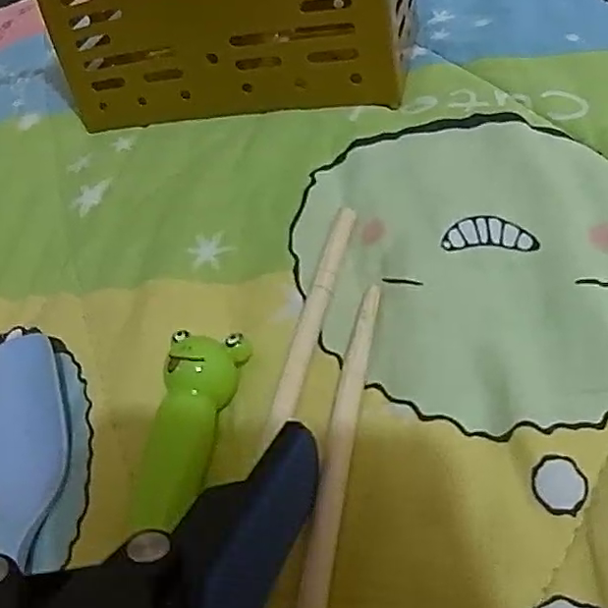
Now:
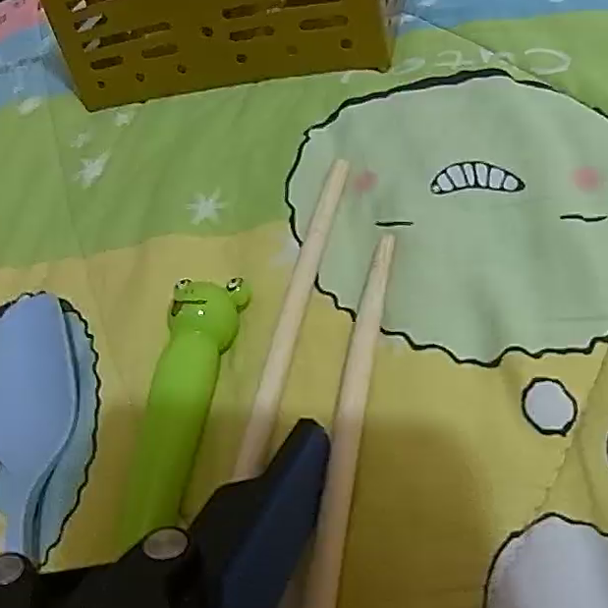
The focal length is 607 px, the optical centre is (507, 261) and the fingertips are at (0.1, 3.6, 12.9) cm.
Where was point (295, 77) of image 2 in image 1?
[302, 110]
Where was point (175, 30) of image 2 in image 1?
[179, 55]
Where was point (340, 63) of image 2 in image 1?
[349, 98]
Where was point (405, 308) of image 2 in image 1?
[412, 375]
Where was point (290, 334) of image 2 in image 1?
[291, 393]
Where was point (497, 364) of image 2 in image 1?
[507, 439]
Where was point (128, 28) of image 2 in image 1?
[131, 50]
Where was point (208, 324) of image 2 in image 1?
[206, 383]
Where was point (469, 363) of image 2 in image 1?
[478, 437]
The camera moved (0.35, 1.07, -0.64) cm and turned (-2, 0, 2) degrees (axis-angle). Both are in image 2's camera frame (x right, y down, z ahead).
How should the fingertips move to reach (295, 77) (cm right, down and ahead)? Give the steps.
Match in image 1: (302, 110)
Lens distortion: too large to triangulate
Depth ≈ 22.6 cm
Right of the camera ≈ -8.5 cm
Down from the camera ≈ -7.4 cm
From the fingertips = (right, down, depth) - fingertips = (-8.5, -7.4, 22.6) - (0.1, 3.6, 12.9) = (-8.6, -11.0, 9.7) cm
Would closing now pinch that exact spot? no
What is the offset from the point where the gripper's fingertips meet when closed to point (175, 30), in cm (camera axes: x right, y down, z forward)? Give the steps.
Match in image 1: (179, 55)
Lens distortion: too large to triangulate
Depth ≈ 20.5 cm
Right of the camera ≈ -13.4 cm
Down from the camera ≈ -9.3 cm
From the fingertips = (right, down, depth) - fingertips = (-13.4, -9.3, 20.5) - (0.1, 3.6, 12.9) = (-13.5, -12.9, 7.6) cm
Would closing now pinch that exact spot? no
